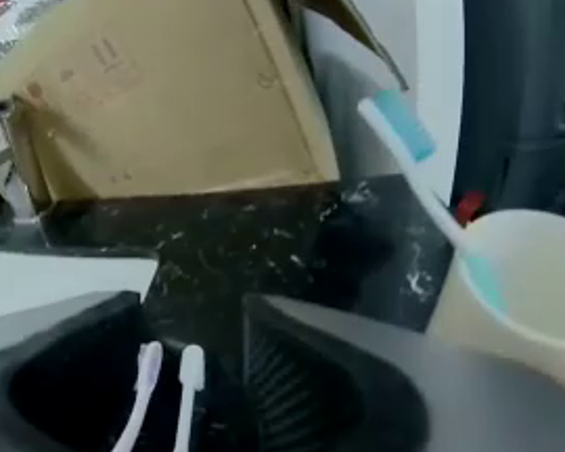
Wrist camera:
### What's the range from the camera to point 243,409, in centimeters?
18.4 centimeters

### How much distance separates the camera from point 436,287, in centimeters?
24.8 centimeters

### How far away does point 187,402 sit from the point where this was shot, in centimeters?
17.6 centimeters

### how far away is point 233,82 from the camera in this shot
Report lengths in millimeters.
287 millimeters

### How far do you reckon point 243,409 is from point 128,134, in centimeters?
29.8 centimeters

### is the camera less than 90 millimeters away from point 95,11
Nope

